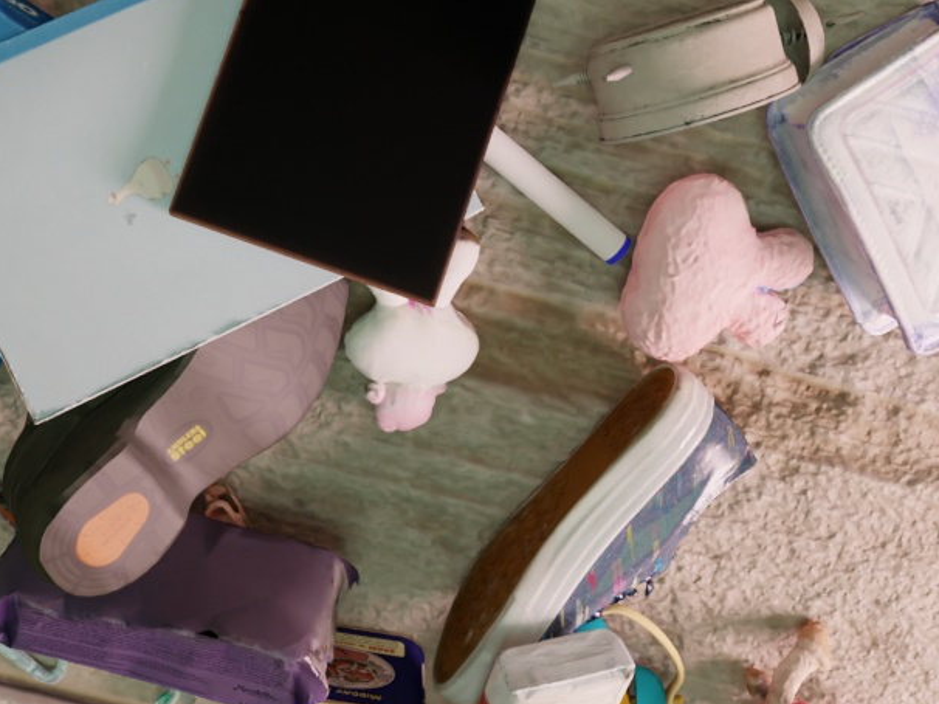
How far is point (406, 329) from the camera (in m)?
0.780
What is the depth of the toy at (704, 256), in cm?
78.5
